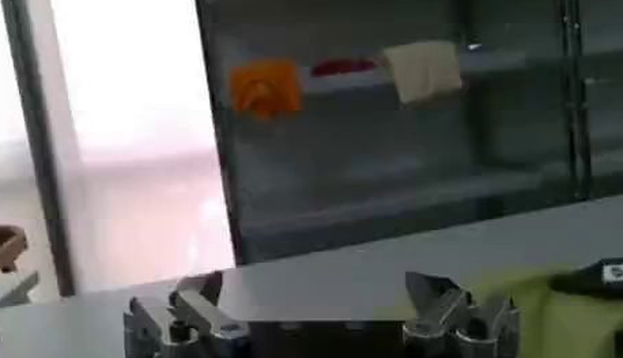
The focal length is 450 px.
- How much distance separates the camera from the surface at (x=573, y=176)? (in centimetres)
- 127.4 cm.
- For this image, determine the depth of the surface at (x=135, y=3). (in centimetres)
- 165.5 cm.
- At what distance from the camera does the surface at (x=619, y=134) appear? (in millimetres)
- 1823 mm.
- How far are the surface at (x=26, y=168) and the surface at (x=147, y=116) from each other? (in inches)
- 20.3 in.
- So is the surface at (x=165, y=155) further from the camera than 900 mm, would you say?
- Yes.
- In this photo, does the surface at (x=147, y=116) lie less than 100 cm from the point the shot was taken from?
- No.
